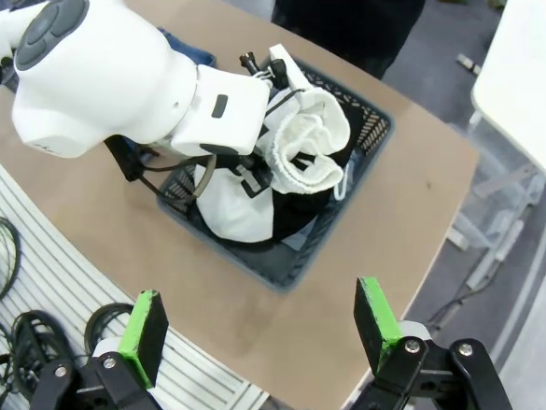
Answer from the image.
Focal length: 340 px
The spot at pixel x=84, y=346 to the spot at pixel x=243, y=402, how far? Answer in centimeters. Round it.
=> Close to 37 cm.
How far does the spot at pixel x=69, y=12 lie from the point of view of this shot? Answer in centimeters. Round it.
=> I'd say 17 cm.
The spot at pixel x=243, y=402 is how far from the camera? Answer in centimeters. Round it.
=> 62 cm, roughly.
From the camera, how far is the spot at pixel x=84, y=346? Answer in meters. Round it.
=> About 0.63 m from the camera.
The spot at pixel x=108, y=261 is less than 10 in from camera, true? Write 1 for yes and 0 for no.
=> 0
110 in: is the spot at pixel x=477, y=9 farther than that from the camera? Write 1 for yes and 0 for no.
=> 0
